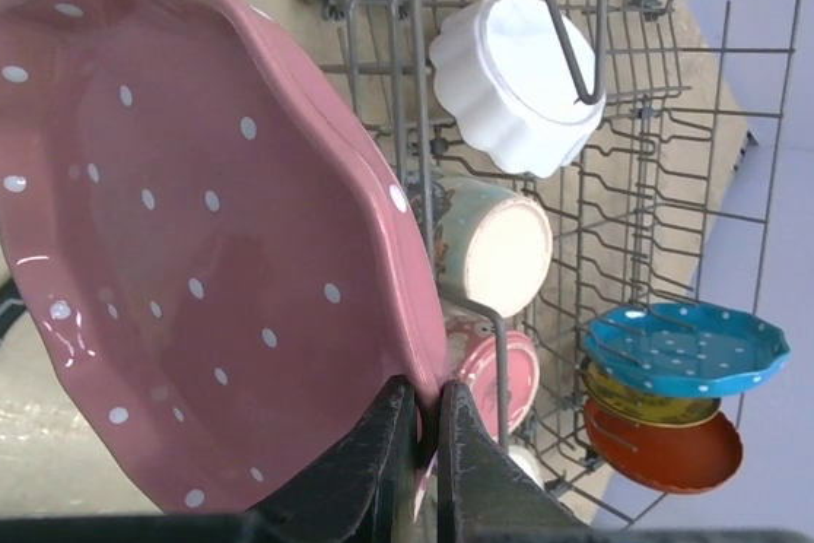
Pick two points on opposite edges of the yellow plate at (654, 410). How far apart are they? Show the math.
Actual size ≈ 12.8 cm
Edges: (585, 382), (708, 420)
Apparent size = √((708 - 585)² + (420 - 382)²) = 129 px
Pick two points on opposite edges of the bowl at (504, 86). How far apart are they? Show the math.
Actual size ≈ 12.7 cm
Edges: (465, 9), (561, 165)
Apparent size = √((561 - 465)² + (165 - 9)²) = 183 px
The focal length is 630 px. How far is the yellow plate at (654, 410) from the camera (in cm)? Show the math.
Depth = focal length × actual size / apparent size = 630 × 12.8 / 129 = 62.5 cm
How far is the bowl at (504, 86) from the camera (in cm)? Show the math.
Depth = focal length × actual size / apparent size = 630 × 12.7 / 183 = 43.7 cm
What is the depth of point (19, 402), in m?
0.360
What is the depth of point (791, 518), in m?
0.807
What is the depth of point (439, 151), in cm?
48.9
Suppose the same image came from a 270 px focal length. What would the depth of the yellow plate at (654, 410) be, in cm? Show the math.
Depth = focal length × actual size / apparent size = 270 × 12.8 / 129 = 26.8 cm
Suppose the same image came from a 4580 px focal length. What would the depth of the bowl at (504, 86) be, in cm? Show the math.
Depth = focal length × actual size / apparent size = 4580 × 12.7 / 183 = 317.8 cm
